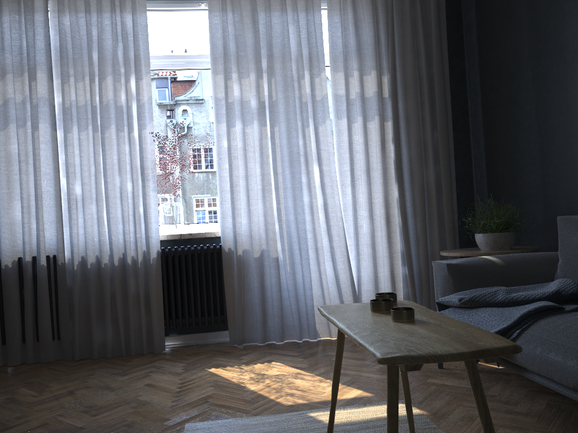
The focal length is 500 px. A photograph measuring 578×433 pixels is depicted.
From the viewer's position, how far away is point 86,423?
2261 millimetres

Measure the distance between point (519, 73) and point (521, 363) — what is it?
226 centimetres

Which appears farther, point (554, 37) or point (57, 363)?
point (57, 363)

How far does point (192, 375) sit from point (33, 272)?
1442 millimetres

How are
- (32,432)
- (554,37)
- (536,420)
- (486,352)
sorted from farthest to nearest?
(554,37) > (32,432) > (536,420) > (486,352)

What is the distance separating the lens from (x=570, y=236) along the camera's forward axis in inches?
96.3

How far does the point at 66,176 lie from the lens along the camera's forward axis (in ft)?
11.4

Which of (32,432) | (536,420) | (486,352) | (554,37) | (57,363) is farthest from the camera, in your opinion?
(57,363)

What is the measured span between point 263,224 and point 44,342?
1720mm

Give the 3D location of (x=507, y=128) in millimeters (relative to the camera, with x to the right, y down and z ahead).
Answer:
(1557, -686, 3564)

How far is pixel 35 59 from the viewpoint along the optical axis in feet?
11.5

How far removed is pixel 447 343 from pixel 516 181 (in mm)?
2766

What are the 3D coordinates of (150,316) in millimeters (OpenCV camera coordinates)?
(-987, 660, 3581)

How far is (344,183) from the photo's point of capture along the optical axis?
375 cm

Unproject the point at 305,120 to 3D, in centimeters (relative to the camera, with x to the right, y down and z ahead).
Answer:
(12, -76, 366)

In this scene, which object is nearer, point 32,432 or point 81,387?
point 32,432

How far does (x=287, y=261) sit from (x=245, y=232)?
37cm

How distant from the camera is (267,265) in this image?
3.67 metres

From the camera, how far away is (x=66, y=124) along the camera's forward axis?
11.4 ft

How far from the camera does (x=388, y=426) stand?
112cm

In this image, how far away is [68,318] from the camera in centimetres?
347

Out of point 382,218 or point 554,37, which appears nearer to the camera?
point 554,37

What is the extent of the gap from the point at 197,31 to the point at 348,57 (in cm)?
126
